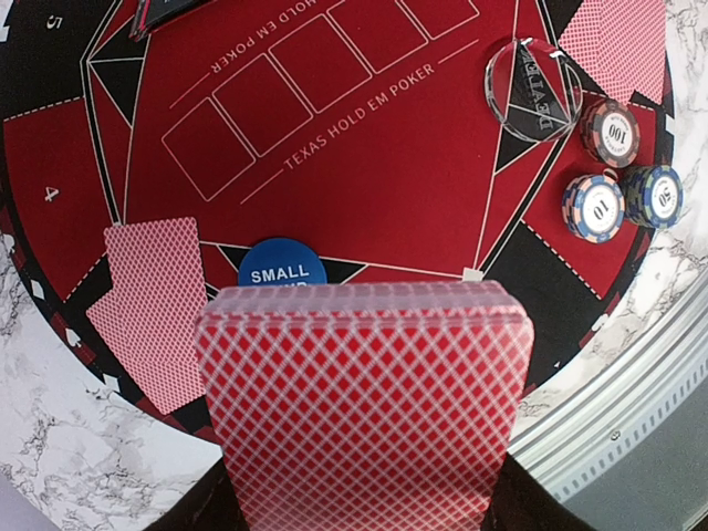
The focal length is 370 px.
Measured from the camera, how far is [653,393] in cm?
25.3

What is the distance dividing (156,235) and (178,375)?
0.294ft

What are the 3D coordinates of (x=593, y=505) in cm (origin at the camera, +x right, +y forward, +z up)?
(24.5, 28.9, -24.4)

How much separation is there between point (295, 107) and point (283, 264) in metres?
0.08

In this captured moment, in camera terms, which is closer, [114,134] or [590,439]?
[114,134]

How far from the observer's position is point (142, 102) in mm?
168

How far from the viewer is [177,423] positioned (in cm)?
22.3

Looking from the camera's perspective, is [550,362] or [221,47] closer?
[221,47]

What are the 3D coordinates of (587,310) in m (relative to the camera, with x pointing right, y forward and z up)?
(0.153, 0.219, -0.025)

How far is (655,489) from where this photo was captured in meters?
0.30

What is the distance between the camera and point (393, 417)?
68 millimetres

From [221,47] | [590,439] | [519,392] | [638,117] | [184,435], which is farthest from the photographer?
[590,439]

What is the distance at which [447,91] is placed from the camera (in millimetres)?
179

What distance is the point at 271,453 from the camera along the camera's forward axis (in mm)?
71

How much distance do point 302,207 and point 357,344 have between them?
13.9cm

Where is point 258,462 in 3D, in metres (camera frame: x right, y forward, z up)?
(-0.022, 0.072, -0.041)

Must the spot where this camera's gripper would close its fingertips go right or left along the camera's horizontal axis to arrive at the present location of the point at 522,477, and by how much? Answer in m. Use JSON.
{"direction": "right", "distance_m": 0.036}

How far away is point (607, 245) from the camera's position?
208mm

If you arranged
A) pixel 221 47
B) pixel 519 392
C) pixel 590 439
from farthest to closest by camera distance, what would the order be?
pixel 590 439
pixel 221 47
pixel 519 392

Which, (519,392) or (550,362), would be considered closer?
(519,392)

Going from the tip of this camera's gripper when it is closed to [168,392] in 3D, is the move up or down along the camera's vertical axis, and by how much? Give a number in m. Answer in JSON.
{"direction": "down", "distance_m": 0.025}

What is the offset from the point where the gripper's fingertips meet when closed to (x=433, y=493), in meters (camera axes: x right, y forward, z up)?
(0.016, -0.018, 0.002)

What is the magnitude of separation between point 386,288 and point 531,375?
0.20m

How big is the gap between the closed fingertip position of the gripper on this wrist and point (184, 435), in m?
0.19

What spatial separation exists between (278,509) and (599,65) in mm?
272

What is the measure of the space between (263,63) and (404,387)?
0.18 metres

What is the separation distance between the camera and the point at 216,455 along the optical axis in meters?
0.23
